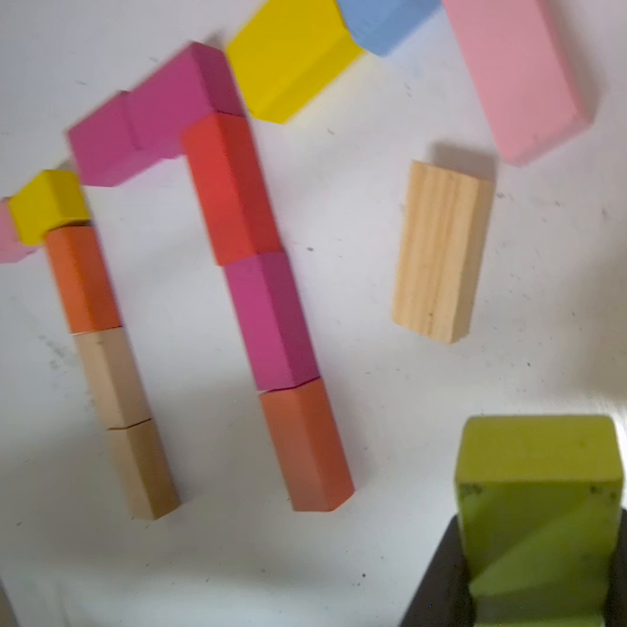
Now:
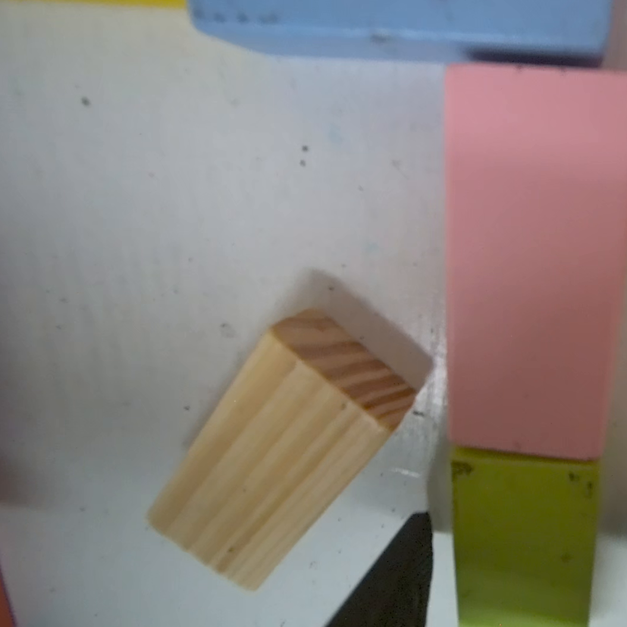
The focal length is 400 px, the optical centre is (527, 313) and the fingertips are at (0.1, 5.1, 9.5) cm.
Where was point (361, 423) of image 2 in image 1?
[463, 181]
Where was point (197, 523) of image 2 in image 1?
[411, 305]
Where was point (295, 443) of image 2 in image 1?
[439, 216]
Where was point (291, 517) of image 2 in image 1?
[451, 271]
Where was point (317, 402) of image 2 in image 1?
[440, 183]
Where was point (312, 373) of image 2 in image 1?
[434, 169]
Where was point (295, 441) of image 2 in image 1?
[438, 215]
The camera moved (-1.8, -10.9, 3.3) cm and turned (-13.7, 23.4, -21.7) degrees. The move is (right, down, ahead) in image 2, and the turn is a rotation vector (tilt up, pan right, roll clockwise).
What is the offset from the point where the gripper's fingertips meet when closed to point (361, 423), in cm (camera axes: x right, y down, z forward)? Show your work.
In image 1: (463, 181)
Lens distortion: small
With the camera's turn undone = (463, 181) rotated by (13.7, -23.4, 21.7) degrees = (350, -22)
Parallax in y = -22 - 423 = -445 px
Pixels from centre = -22 - 313 = -335 px
Depth = (focal length * move down - pixels from centre * move ahead) / parallax = (400 * (-10.9) - (-335) * 3.3) / (-445) = (-4360 - (-1105.5)) / (-445) = -3254.5 / (-445) = 7.3 cm
Right of the camera = (x - centre x) * depth / focal length = (361 - 527) * 7.3 / 400 = -3.0 cm
Down from the camera = (y - centre y) * depth / focal length = (423 - 313) * 7.3 / 400 = 2.0 cm
Offset = (right, down, depth) - fingertips = (-3.0, 2.0, 7.3) - (0.1, 5.1, 9.5) = (-3.1, -3.1, -2.2) cm
If I closed now, would that point be between the fingertips? no
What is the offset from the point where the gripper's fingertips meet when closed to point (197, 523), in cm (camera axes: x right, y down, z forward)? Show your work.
In image 1: (411, 305)
Lens distortion: small
With the camera's turn undone = (411, 305) rotated by (13.7, -23.4, 21.7) degrees = (224, 100)
Parallax in y = 100 - 523 = -423 px
Pixels from centre = 100 - 313 = -213 px
Depth = (focal length * move down - pixels from centre * move ahead) / parallax = (400 * (-10.9) - (-213) * 3.3) / (-423) = (-4360 - (-702.9)) / (-423) = -3657.1 / (-423) = 8.6 cm
Right of the camera: about -7.2 cm
Down from the camera: about 4.2 cm
Offset = (right, down, depth) - fingertips = (-7.2, 4.2, 8.6) - (0.1, 5.1, 9.5) = (-7.3, -0.9, -0.9) cm
If I closed now, would that point be between the fingertips? no
